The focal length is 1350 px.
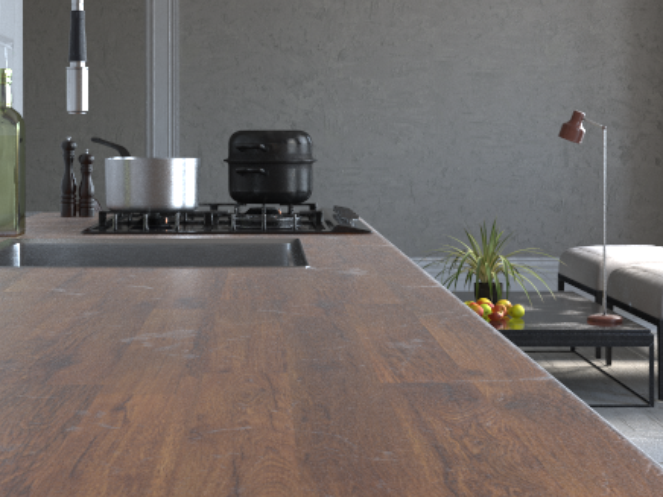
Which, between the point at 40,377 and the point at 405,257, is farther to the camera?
the point at 405,257

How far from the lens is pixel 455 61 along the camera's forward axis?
27.0ft

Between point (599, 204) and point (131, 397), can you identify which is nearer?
point (131, 397)

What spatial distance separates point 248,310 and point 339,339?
0.20m

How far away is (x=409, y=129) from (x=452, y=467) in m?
7.62

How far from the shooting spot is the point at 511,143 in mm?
8278

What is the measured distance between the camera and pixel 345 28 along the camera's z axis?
8170 millimetres

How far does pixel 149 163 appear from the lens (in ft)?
7.73

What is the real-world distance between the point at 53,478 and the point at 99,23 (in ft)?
33.0

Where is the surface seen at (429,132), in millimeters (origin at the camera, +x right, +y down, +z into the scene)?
(597, -709, 8245)

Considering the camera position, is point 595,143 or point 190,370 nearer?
point 190,370

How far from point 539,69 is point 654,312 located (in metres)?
3.17

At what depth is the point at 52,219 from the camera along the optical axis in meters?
2.69

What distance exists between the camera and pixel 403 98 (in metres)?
8.22

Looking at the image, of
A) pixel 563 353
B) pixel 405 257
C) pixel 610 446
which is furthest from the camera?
pixel 563 353

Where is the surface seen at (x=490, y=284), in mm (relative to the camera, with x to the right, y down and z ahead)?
(644, 144, 5555)

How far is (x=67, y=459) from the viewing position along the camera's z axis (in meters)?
0.69

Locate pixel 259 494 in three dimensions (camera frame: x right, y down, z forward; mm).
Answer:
(-33, 112, 624)

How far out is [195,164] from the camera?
2.41m

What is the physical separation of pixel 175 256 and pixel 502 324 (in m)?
3.30

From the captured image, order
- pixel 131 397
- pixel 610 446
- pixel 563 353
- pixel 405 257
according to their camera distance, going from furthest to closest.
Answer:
1. pixel 563 353
2. pixel 405 257
3. pixel 131 397
4. pixel 610 446

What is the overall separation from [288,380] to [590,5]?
7661 millimetres

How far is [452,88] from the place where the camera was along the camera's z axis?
8229 millimetres
